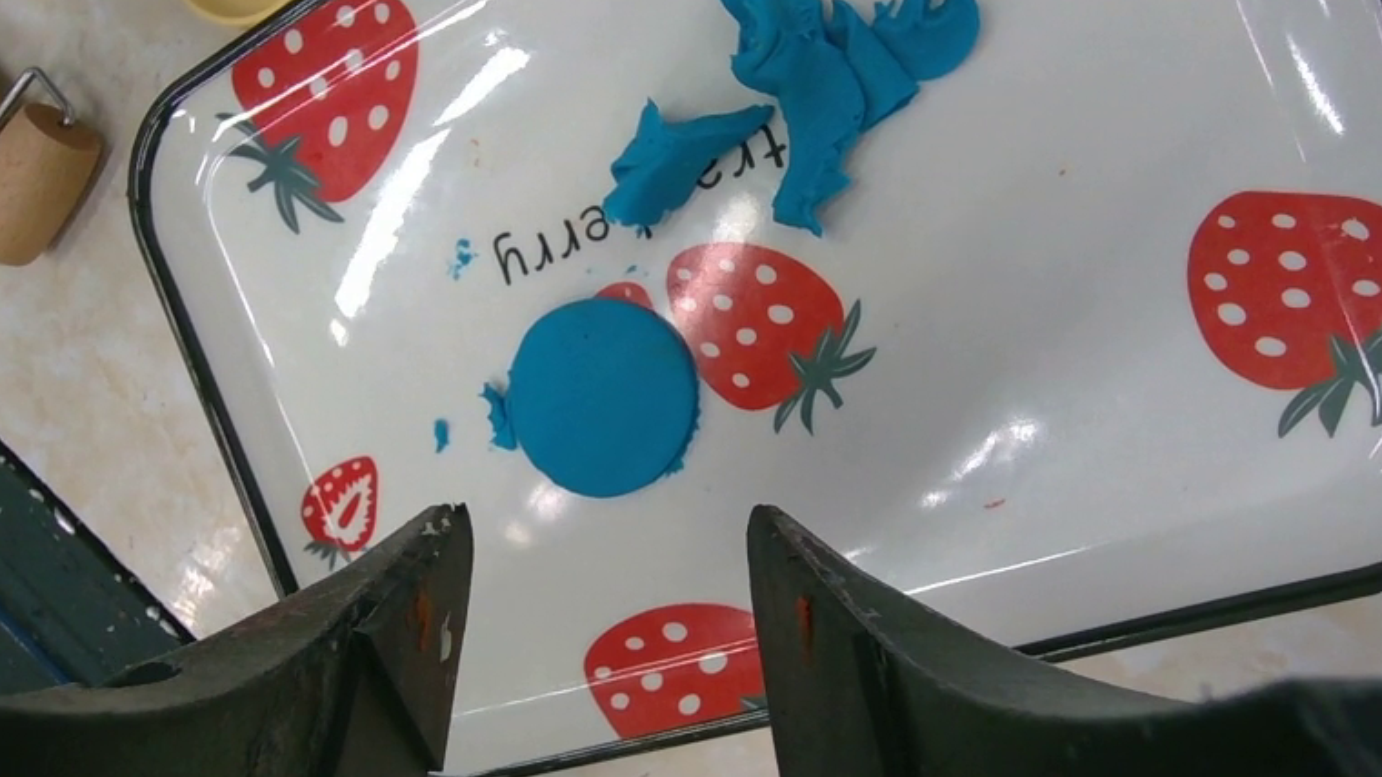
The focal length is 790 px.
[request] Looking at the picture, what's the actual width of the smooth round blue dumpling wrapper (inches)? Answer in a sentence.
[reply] Side to side, the width of the smooth round blue dumpling wrapper is about 2.5 inches.
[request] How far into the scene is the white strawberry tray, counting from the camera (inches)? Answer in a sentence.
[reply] The camera depth at the white strawberry tray is 8.0 inches.
